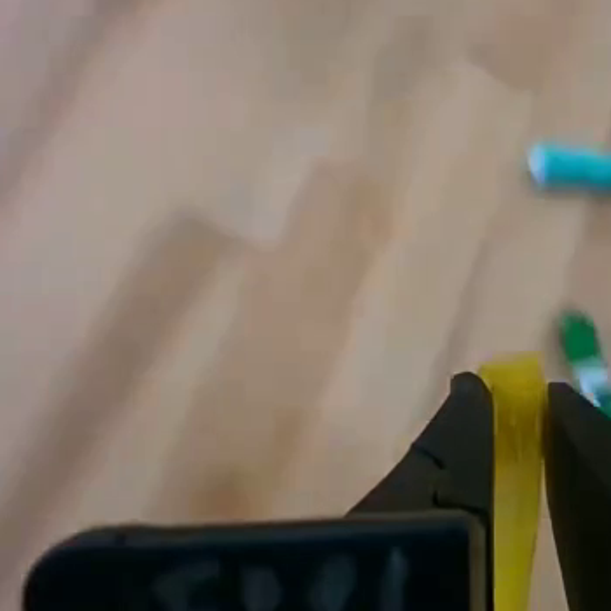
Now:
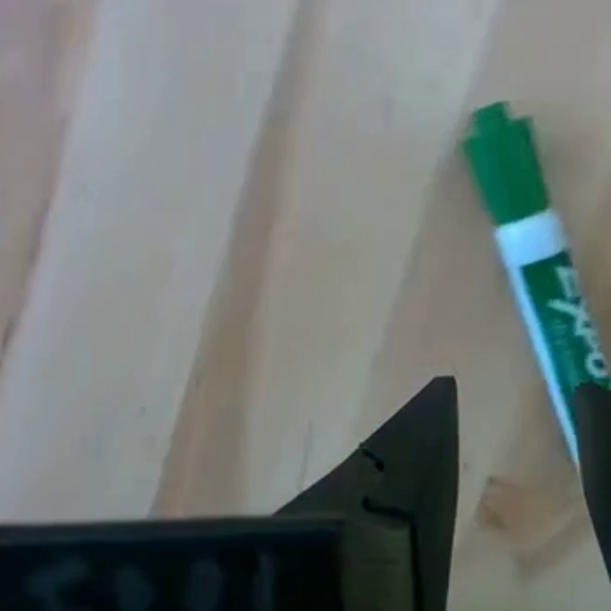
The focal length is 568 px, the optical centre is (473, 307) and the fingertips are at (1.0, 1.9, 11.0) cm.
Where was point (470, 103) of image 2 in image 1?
[560, 311]
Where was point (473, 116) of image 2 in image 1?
[564, 315]
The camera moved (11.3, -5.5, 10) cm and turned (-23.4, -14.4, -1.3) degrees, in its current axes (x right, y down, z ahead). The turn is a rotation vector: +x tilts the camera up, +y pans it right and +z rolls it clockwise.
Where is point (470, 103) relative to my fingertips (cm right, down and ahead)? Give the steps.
In image 1: (560, 311)
Lens distortion: small
Corrected for the turn = (560, 311) rotated by (23.4, 14.4, 1.3) degrees = (736, 59)
Disparity in x = 736 − 470 = 266 px
Pixels from centre = 736 − 473 = 263 px
Depth = (focal length × move right − pixels from centre × move ahead) ÷ disparity = (568 × 11.3 − 263 × 10) ÷ 266 = (6418.4 − 2630) ÷ 266 = 3788.4 ÷ 266 = 14.2 cm
Right of the camera = (x − centre x) × depth ÷ focal length = (470 − 473) × 14.2 ÷ 568 = -0.1 cm
Down from the camera = (y − centre y) × depth ÷ focal length = (103 − 307) × 14.2 ÷ 568 = -5.1 cm
Offset = (right, down, depth) − fingertips = (-0.1, -5.1, 14.2) − (1.0, 1.9, 11.0) = (-1.1, -7.0, 3.2) cm
If I closed now, would that point be between the fingertips? no
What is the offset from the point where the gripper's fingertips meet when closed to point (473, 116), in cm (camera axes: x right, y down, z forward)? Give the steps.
In image 1: (564, 315)
Lens distortion: small
Corrected for the turn = (564, 315) rotated by (23.4, 14.4, 1.3) degrees = (740, 64)
Disparity in x = 740 − 473 = 267 px
Pixels from centre = 740 − 473 = 267 px
Depth = (focal length × move right − pixels from centre × move ahead) ÷ disparity = (568 × 11.3 − 267 × 10) ÷ 267 = (6418.4 − 2670) ÷ 267 = 3748.4 ÷ 267 = 14.0 cm
Right of the camera = (x − centre x) × depth ÷ focal length = (473 − 473) × 14.0 ÷ 568 = 0.0 cm
Down from the camera = (y − centre y) × depth ÷ focal length = (116 − 307) × 14.0 ÷ 568 = -4.7 cm
Offset = (right, down, depth) − fingertips = (0.0, -4.7, 14.0) − (1.0, 1.9, 11.0) = (-1.0, -6.6, 3.0) cm
If I closed now, would that point be between the fingertips? no
